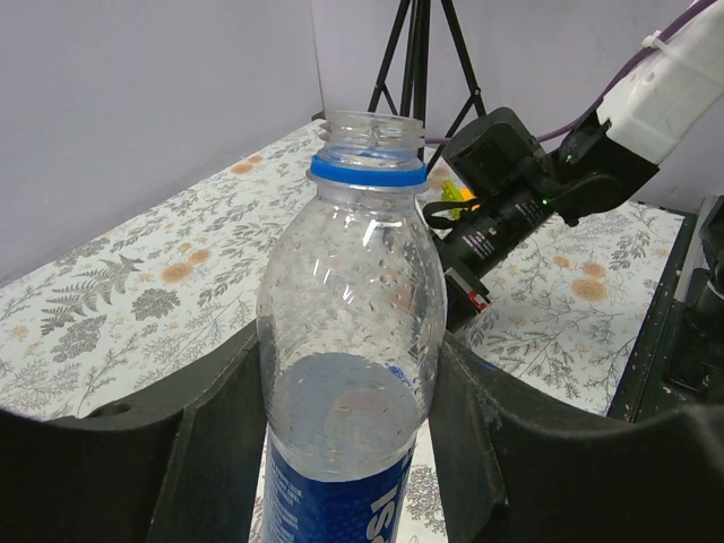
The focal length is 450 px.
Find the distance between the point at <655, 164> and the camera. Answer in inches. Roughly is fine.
14 in

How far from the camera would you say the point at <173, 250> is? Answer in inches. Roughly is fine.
25 in

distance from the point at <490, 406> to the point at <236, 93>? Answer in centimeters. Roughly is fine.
85 cm

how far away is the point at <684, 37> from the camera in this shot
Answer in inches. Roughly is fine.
12 in

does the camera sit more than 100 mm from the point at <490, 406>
no

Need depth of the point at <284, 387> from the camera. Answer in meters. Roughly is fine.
0.12 m

